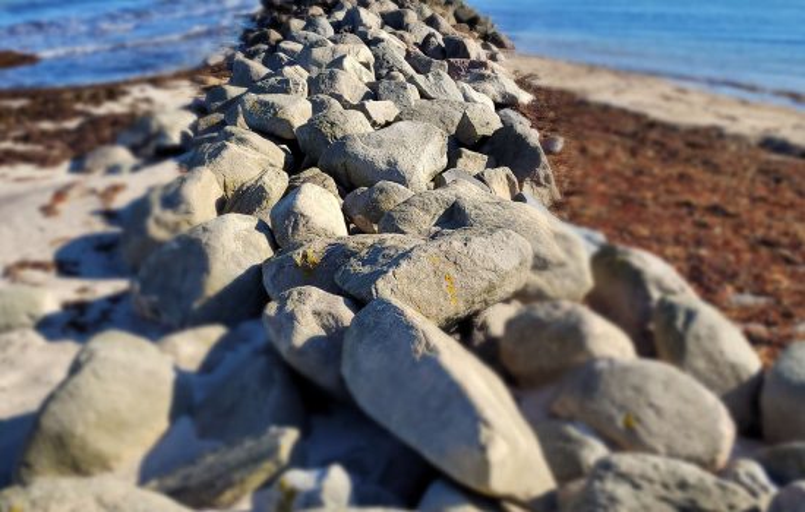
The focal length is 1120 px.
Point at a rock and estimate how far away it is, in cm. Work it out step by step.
Pixel: (448, 407)
Endpoints: (353, 321), (543, 496)
Size in pixels = sqrt((543 - 353)**2 + (496 - 321)**2) = 258 px
Real size ~ 70.0 cm
Depth = focal length * real size / size in pixels = 1120 * 70.0 / 258 = 303.9 cm
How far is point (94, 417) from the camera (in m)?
2.644
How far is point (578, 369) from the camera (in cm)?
307.0
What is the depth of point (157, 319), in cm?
266.6
